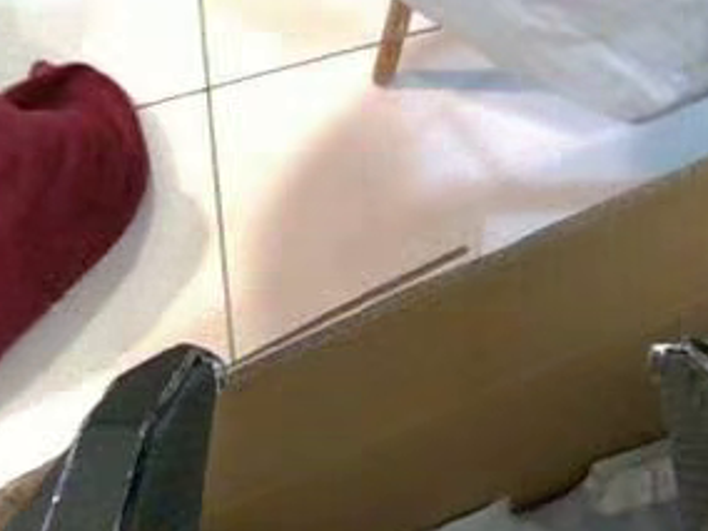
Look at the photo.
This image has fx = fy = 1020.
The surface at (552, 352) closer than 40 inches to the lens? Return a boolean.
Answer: true
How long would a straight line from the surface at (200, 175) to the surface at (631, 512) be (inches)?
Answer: 20.9 inches
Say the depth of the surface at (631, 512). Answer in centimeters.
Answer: 62.3 centimeters
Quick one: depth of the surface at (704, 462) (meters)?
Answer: 0.099 meters
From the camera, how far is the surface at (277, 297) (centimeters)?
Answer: 89.6 centimeters
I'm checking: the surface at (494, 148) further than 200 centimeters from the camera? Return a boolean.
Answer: false
